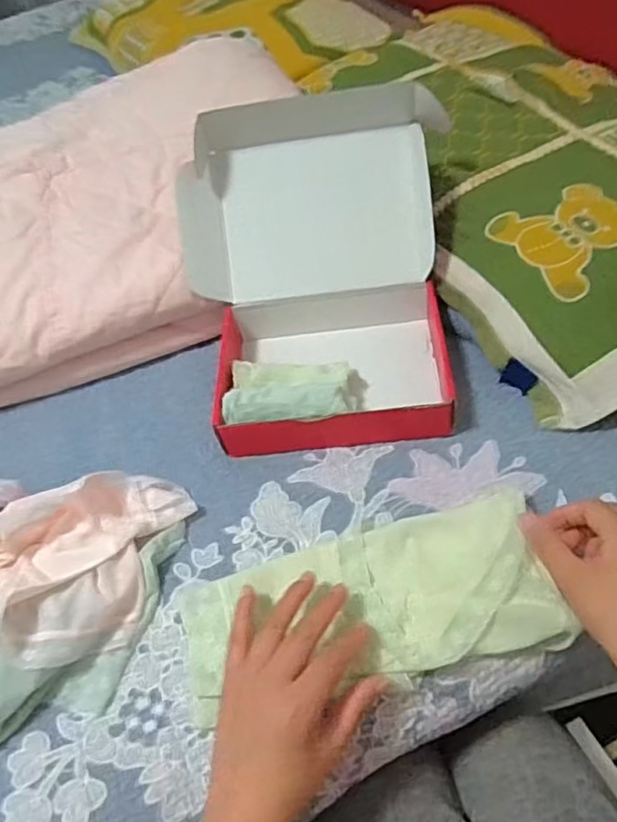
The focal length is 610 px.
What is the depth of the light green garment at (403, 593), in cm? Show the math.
Endpoints: (185, 654), (548, 572)
True size ≈ 27.0 cm
Size in pixels = √((548 − 185)² + (654 − 572)²) = 372 px
Depth = focal length × true size ÷ size in pixels = 610 × 27.0 ÷ 372 = 44.3 cm
